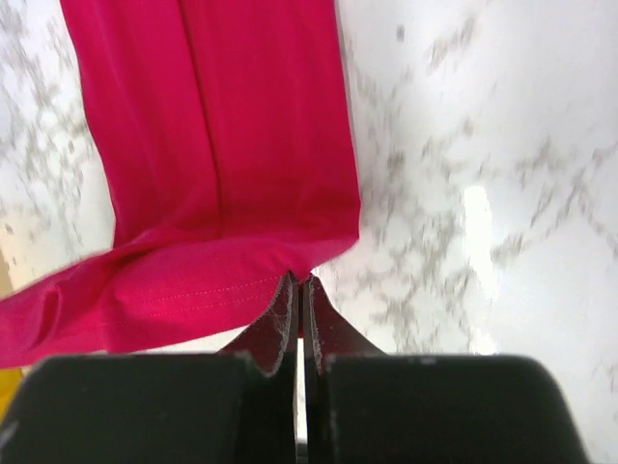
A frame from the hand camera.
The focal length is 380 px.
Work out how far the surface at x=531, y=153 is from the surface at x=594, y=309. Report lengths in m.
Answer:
about 0.110 metres
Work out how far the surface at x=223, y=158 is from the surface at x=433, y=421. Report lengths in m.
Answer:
about 0.282 metres
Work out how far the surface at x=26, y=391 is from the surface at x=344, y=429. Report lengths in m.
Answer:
about 0.028 metres
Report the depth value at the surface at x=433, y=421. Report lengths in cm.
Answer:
about 3.1 centimetres
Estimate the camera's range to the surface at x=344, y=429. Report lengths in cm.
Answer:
about 3.1 centimetres
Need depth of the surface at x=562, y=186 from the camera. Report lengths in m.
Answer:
about 0.236 metres
